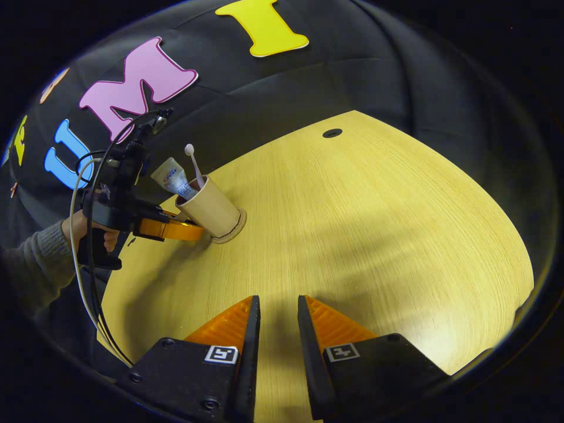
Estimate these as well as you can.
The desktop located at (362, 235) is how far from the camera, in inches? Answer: 8.6 in
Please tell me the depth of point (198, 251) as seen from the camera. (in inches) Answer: 13.5 in
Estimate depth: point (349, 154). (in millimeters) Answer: 351 mm
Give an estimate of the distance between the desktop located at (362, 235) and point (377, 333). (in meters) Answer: 0.135 m
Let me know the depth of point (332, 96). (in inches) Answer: 18.6 in
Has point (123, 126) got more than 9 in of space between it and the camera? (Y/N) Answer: Y
